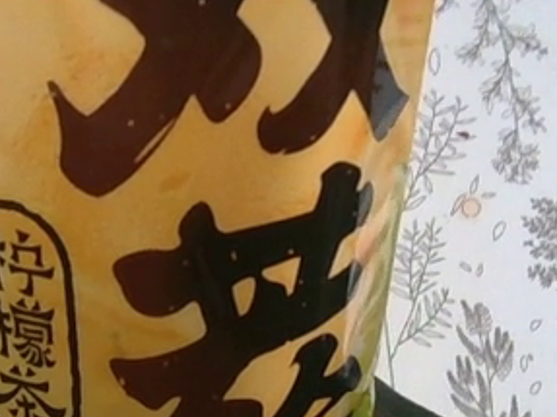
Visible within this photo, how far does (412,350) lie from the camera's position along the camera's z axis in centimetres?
32.3

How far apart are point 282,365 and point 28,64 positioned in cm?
3.6

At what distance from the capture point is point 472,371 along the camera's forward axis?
320 mm

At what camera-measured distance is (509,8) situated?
34.4cm

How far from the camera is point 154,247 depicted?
6.2cm

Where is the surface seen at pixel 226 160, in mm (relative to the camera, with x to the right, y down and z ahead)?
(-4, -4, 61)

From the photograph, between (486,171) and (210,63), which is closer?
(210,63)

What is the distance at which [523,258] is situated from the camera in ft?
1.071

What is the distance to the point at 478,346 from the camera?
32.2 centimetres

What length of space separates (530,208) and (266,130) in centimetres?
28.7

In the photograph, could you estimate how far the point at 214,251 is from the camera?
6.4 cm

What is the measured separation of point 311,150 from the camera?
0.064 m

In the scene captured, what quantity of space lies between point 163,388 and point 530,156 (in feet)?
0.954

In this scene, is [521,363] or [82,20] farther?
[521,363]

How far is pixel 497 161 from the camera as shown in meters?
0.334

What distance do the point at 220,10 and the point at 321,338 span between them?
0.033 metres

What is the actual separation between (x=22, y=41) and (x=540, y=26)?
0.319 metres

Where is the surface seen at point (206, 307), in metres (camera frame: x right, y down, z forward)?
(-0.006, 0.009, 0.065)

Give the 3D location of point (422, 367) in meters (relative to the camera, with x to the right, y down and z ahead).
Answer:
(0.058, 0.066, 0.322)

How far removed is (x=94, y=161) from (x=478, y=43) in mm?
307
